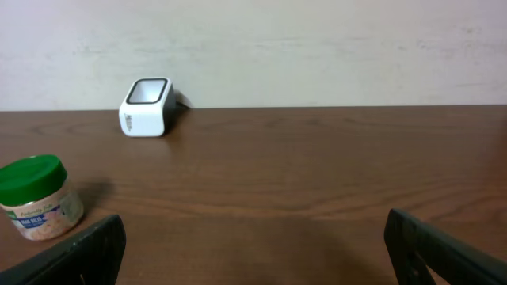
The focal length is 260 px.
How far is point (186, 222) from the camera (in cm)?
31.6
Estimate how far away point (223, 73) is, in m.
0.578
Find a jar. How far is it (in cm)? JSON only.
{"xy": [41, 204], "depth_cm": 27.8}
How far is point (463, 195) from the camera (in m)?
0.333
